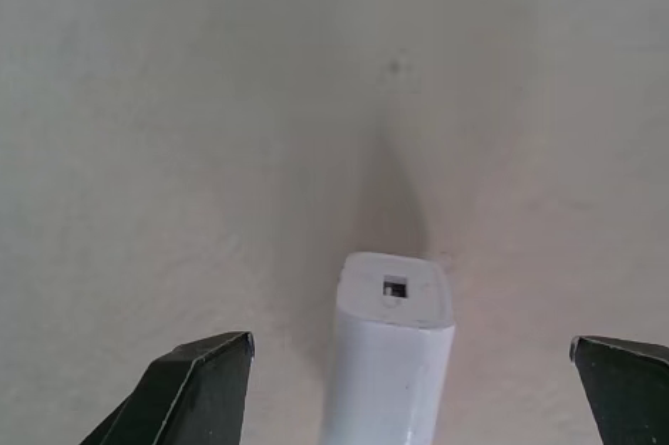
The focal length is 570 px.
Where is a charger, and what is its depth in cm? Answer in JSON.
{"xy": [386, 384], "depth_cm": 10.9}
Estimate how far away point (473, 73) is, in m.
0.12
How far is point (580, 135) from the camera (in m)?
0.13
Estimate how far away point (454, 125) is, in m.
0.13
